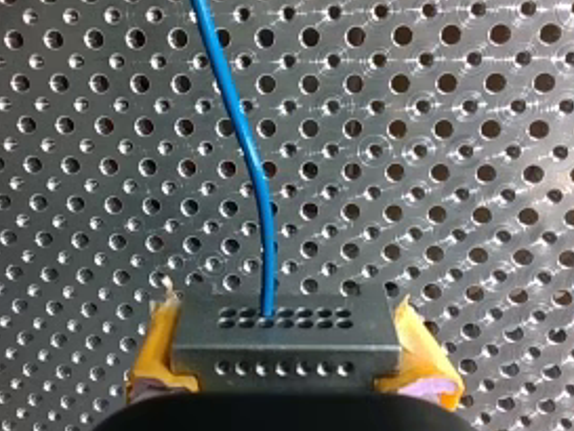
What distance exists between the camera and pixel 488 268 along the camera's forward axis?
12.00 inches

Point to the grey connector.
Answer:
[287,339]

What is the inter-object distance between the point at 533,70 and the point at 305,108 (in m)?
0.099

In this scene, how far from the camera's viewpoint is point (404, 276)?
31.3 cm

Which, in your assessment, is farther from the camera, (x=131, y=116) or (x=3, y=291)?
(x=3, y=291)

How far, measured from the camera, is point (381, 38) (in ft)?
0.917

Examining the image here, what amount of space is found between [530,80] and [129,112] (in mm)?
182

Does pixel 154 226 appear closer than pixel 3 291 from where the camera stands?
Yes

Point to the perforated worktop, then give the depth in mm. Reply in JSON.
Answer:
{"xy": [509, 177], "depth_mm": 290}

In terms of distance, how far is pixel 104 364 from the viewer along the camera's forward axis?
0.352 m

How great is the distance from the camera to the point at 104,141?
1.019 feet

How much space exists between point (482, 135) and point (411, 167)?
1.34 inches

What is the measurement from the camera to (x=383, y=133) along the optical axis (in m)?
0.292

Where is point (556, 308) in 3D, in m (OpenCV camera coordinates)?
(0.129, 0.045, 0.306)

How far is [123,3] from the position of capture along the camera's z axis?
0.289 meters

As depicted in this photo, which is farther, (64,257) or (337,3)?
(64,257)

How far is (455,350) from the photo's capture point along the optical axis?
0.322m

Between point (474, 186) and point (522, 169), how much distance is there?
22 millimetres

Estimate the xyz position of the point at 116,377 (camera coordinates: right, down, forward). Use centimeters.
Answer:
(-9.6, 9.1, 35.4)
